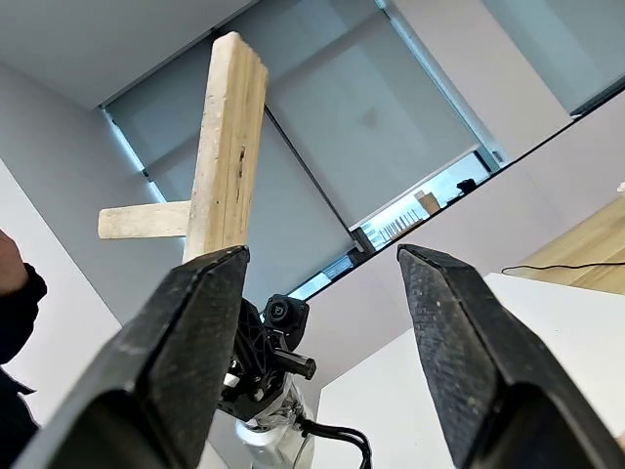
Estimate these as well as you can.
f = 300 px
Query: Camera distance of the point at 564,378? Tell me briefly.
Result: The range from the camera to the point at 564,378 is 0.050 metres.
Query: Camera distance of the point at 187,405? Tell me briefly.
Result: The range from the camera to the point at 187,405 is 0.064 metres.
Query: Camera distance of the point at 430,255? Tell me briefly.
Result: The range from the camera to the point at 430,255 is 0.082 metres.
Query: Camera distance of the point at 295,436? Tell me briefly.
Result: The range from the camera to the point at 295,436 is 0.300 metres.
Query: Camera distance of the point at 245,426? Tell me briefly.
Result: The range from the camera to the point at 245,426 is 0.276 metres.
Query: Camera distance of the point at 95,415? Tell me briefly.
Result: The range from the camera to the point at 95,415 is 0.049 metres.
